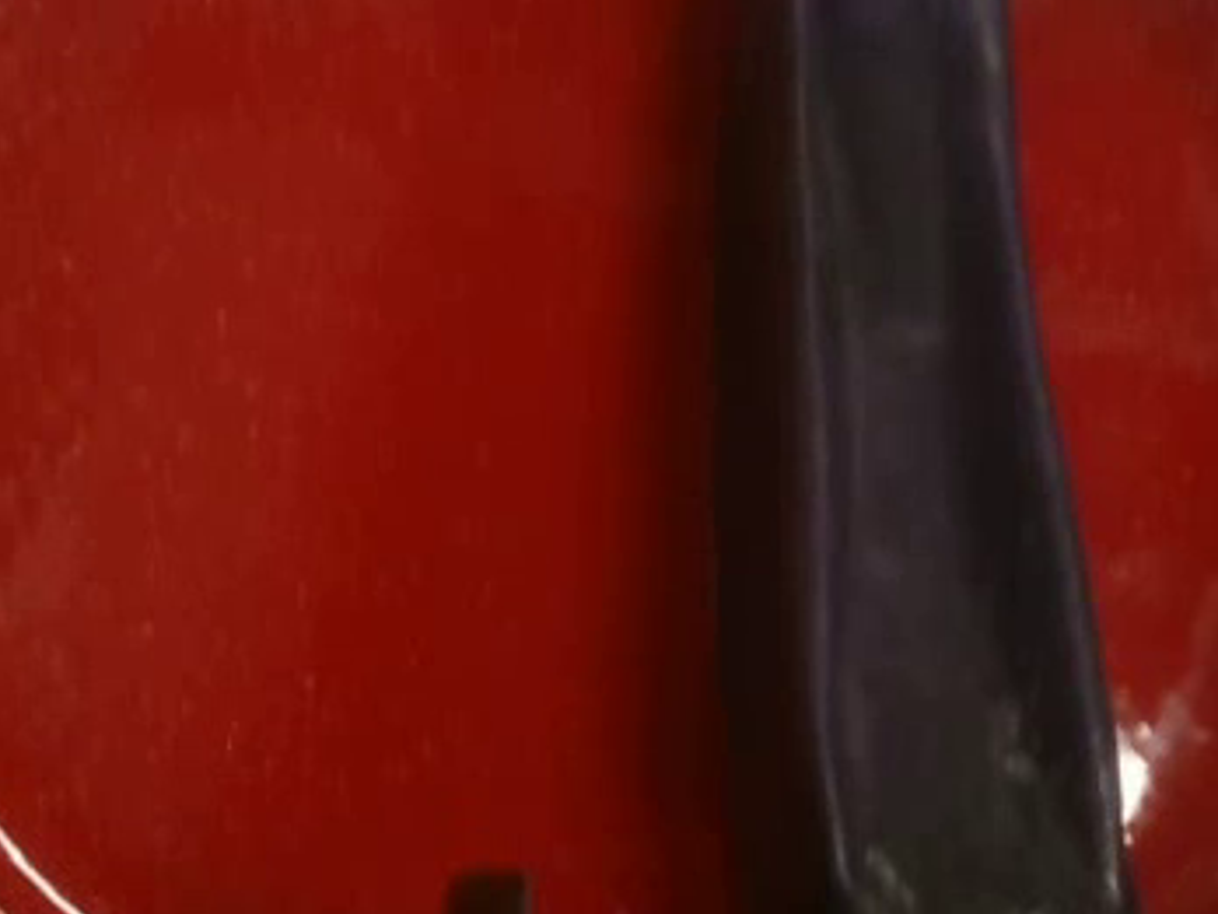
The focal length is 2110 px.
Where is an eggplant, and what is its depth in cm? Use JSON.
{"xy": [915, 590], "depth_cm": 22.3}
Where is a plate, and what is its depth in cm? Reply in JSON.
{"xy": [187, 418], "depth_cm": 25.4}
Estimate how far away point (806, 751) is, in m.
0.221
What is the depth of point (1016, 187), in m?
0.240
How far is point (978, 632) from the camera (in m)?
0.222
